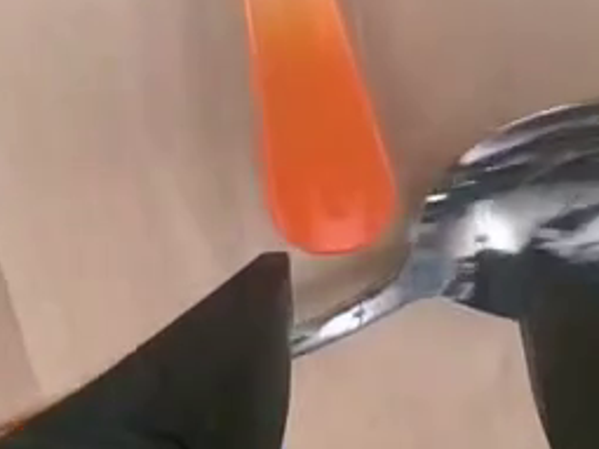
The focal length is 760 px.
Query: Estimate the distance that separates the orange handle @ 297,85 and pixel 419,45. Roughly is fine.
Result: approx. 21mm
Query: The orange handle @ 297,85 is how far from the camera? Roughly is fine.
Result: approx. 126mm
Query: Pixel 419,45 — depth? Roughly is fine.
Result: approx. 125mm
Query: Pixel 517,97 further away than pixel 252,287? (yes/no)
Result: yes
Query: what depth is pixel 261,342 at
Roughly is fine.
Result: approx. 92mm
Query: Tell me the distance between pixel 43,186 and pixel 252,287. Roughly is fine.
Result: approx. 55mm
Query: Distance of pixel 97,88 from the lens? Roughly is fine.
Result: approx. 129mm
